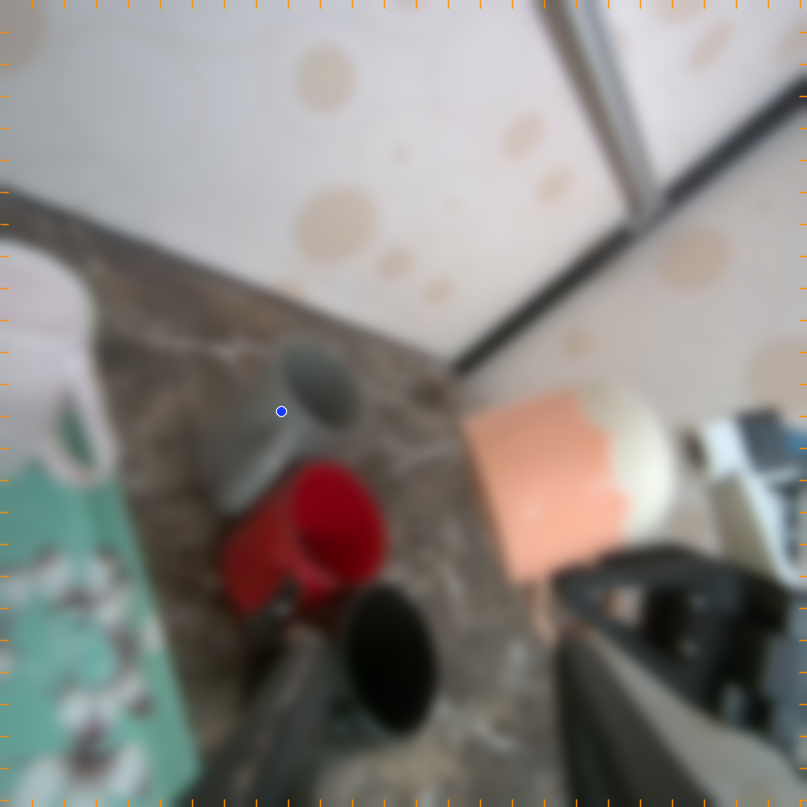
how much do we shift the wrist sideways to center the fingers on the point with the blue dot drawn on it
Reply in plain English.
10.0 cm left, roughly.
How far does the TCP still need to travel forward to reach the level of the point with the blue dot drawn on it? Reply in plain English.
I'd say 20.1 cm.
